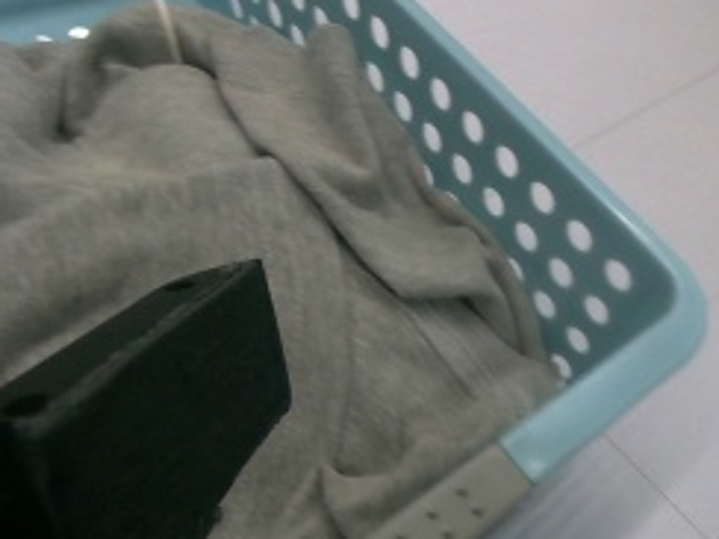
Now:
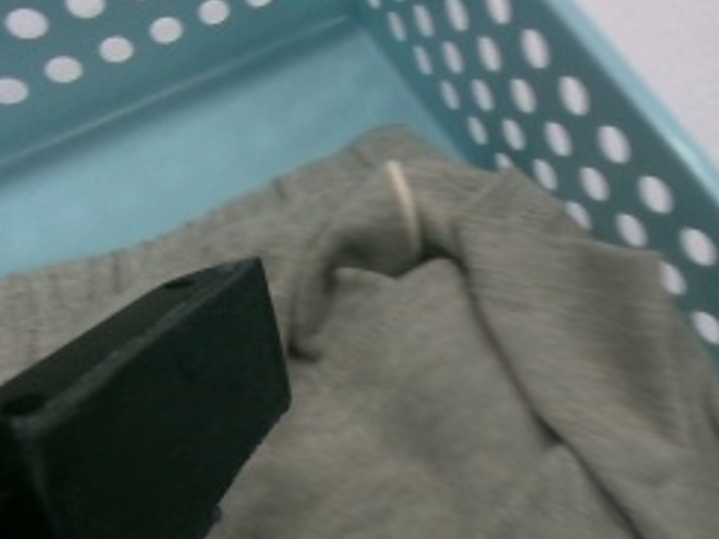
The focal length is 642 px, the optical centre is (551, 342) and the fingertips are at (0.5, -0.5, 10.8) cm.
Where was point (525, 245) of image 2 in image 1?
[261, 53]
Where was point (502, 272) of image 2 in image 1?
[239, 65]
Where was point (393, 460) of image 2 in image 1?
[132, 173]
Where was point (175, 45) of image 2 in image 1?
out of view
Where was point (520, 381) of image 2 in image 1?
[242, 124]
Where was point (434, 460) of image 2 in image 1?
[162, 163]
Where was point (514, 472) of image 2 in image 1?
[223, 161]
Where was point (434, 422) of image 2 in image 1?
[165, 138]
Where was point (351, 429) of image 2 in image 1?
[103, 164]
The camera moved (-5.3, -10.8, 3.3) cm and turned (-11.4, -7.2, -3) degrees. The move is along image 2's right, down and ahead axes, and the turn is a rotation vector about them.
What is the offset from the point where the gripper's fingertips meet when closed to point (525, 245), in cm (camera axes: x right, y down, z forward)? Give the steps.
Match in image 1: (261, 53)
Lens distortion: small
Corrected for the turn = (261, 53) rotated by (11.4, 7.2, 3) degrees = (345, -113)
Disparity in y = -113 − 245 = -358 px
Pixels from centre = -113 − 342 = -455 px
Depth = (focal length × move down − pixels from centre × move ahead) ÷ disparity = (642 × (-10.8) − (-455) × 3.3) ÷ (-358) = (-6933.6 − (-1501.5)) ÷ (-358) = -5432.1 ÷ (-358) = 15.2 cm
Right of the camera = (x − centre x) × depth ÷ focal length = (525 − 551) × 15.2 ÷ 642 = -0.6 cm
Down from the camera = (y − centre y) × depth ÷ focal length = (245 − 342) × 15.2 ÷ 642 = -2.3 cm
Offset = (right, down, depth) − fingertips = (-0.6, -2.3, 15.2) − (0.5, -0.5, 10.8) = (-1.1, -1.8, 4.4) cm
Between the fingers? no
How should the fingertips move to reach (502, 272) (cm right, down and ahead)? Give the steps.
Match in image 1: (239, 65)
Lens distortion: small
Corrected for the turn = (239, 65) rotated by (11.4, 7.2, 3) degrees = (323, -98)
Disparity in y = -98 − 272 = -370 px
Pixels from centre = -98 − 342 = -440 px
Depth = (focal length × move down − pixels from centre × move ahead) ÷ disparity = (642 × (-10.8) − (-440) × 3.3) ÷ (-370) = (-6933.6 − (-1452)) ÷ (-370) = -5481.6 ÷ (-370) = 14.8 cm
Right of the camera = (x − centre x) × depth ÷ focal length = (502 − 551) × 14.8 ÷ 642 = -1.1 cm
Down from the camera = (y − centre y) × depth ÷ focal length = (272 − 342) × 14.8 ÷ 642 = -1.6 cm
Offset = (right, down, depth) − fingertips = (-1.1, -1.6, 14.8) − (0.5, -0.5, 10.8) = (-1.6, -1.1, 4.0) cm
Between the fingers? no
